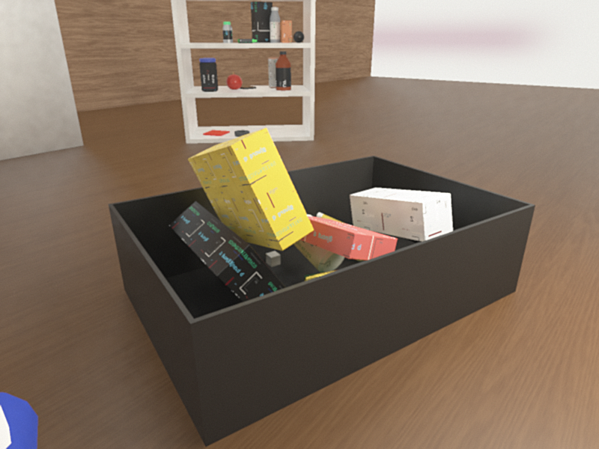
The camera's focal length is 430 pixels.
* **the box at pixel (403, 212) distance from the cube at pixel (272, 259):** 27.5 cm
* **distance from camera to the box at pixel (403, 212):** 76.0 cm
* **depth of point (194, 176):** 145.9 cm
* **the cube at pixel (272, 259) distance from viewpoint:** 86.6 cm
* **point (451, 295) distance to camera:** 67.2 cm
* **point (256, 290) distance to camera:** 62.9 cm
* **less depth (point (290, 271) vs point (435, 325)):** point (435, 325)
* **far object point (47, 424) vs point (126, 226):** point (126, 226)
